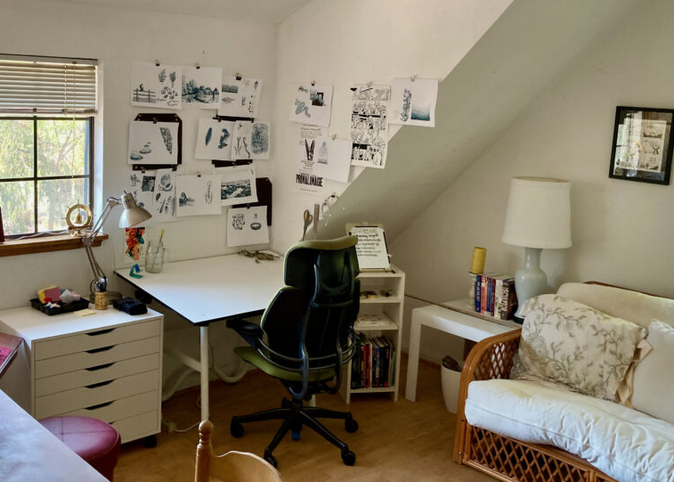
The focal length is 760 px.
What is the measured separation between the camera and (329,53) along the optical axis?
3866mm

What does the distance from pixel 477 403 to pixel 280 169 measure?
1.74 metres

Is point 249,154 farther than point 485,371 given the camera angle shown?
Yes

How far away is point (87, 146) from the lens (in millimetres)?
3678

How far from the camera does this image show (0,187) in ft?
11.2

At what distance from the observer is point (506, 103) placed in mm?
3897

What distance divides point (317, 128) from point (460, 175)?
96 centimetres

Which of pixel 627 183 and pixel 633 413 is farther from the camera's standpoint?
pixel 627 183

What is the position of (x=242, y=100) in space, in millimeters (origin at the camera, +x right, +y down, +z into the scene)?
(-512, -764, 4108)

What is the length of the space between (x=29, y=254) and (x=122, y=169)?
1.99ft

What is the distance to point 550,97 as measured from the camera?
400cm

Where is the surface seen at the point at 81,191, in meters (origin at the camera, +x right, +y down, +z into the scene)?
(-1.26, -0.24, 3.71)

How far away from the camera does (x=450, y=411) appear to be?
4.02 metres

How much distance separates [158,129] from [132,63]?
1.14ft

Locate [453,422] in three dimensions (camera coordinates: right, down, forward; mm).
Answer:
(589, 919, 3893)

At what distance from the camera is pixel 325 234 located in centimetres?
415

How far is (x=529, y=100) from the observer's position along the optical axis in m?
4.03

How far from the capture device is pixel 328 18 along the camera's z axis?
3849 millimetres

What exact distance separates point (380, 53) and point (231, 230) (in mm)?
1306

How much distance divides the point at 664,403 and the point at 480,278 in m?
1.18

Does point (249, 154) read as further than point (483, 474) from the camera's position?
Yes
